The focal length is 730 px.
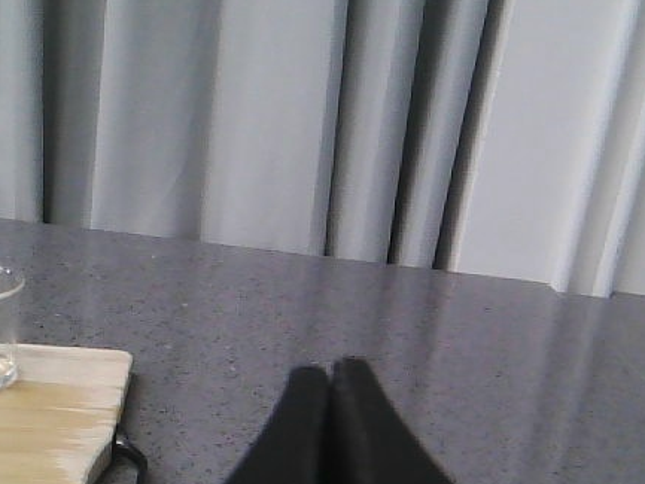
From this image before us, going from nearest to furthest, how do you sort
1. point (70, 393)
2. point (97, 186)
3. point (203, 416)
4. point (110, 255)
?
point (70, 393)
point (203, 416)
point (110, 255)
point (97, 186)

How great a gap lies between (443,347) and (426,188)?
0.23 meters

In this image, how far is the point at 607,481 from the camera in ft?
1.50

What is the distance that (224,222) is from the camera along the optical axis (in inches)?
31.45

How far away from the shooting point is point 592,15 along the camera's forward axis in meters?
0.73

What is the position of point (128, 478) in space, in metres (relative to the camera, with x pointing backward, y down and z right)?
(-0.385, 0.122, -0.100)

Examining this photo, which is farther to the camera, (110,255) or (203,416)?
(110,255)

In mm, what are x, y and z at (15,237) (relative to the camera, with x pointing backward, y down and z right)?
(-713, -5, -295)

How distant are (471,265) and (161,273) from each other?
342mm

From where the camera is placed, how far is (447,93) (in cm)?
75.8

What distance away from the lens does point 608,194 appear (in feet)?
2.56

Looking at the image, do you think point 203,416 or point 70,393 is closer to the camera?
point 70,393

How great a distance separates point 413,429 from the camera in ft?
1.58

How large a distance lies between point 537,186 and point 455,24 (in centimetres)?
19.6

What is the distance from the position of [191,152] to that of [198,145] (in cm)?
1.2

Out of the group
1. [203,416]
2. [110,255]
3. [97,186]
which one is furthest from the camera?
[97,186]

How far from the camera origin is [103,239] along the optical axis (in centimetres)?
74.4

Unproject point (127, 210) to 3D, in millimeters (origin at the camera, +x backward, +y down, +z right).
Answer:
(-771, -33, -205)

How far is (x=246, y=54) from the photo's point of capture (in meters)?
0.75

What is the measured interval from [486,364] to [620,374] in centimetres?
12.0

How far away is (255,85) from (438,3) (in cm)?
20.8

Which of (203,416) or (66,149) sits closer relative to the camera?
(203,416)

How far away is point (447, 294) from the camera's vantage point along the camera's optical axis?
0.74 m
